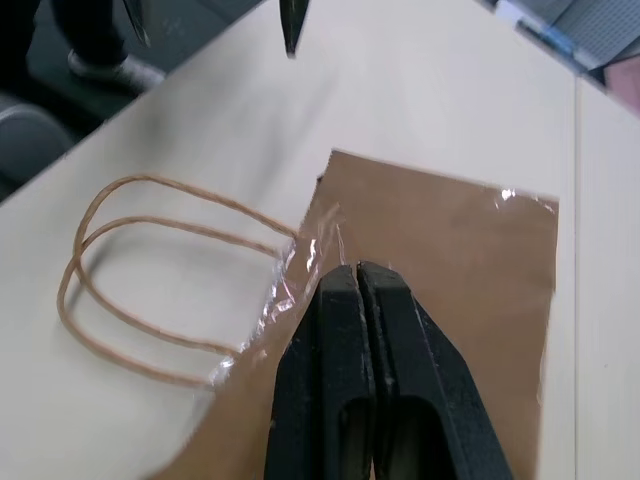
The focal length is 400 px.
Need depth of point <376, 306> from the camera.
72 mm from the camera.
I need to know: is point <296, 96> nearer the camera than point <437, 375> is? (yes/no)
no
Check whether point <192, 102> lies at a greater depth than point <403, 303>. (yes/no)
yes
